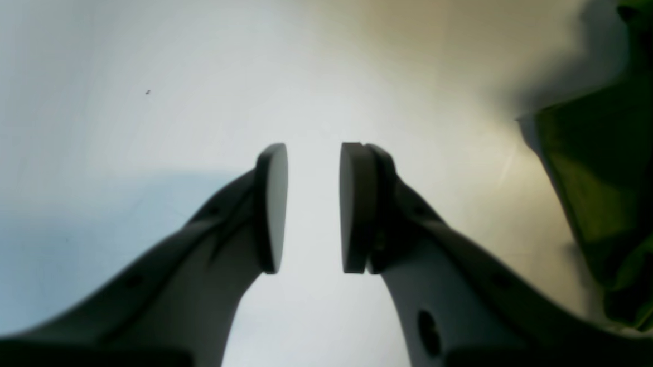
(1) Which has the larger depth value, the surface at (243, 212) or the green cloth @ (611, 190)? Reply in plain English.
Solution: the green cloth @ (611, 190)
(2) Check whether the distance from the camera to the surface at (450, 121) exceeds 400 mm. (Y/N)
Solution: N
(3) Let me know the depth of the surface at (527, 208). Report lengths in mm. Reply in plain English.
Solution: Roughly 188 mm.
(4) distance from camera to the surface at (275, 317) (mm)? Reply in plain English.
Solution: Estimated at 180 mm.
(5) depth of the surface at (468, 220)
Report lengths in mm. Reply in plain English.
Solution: Around 186 mm.
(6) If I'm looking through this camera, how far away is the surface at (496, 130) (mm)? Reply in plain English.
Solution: 188 mm from the camera.
